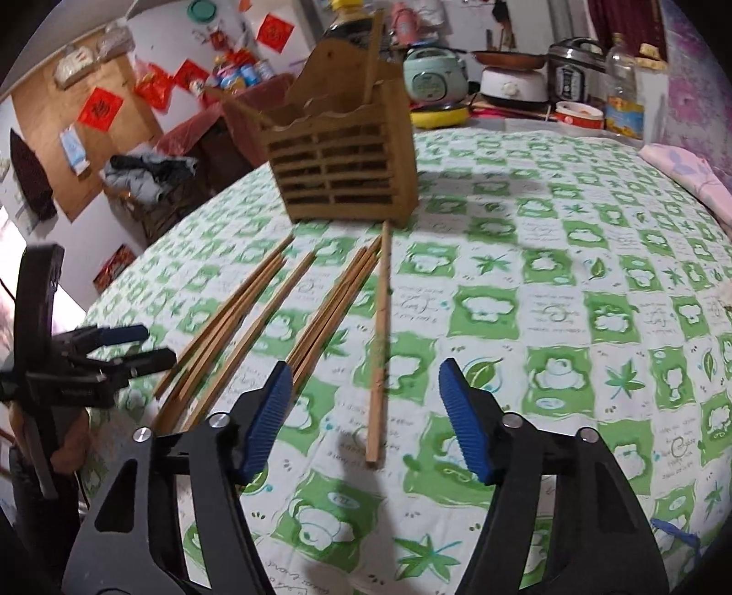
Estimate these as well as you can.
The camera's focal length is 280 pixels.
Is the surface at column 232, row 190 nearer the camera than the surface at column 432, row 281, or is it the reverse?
the surface at column 432, row 281
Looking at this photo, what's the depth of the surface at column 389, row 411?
13.7 centimetres
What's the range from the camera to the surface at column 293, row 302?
21.5 centimetres
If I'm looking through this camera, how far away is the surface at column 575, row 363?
12.4 centimetres
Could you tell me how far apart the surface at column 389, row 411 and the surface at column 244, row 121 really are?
190.5 centimetres
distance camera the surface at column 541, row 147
36.8 centimetres
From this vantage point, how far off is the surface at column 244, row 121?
143.3 centimetres
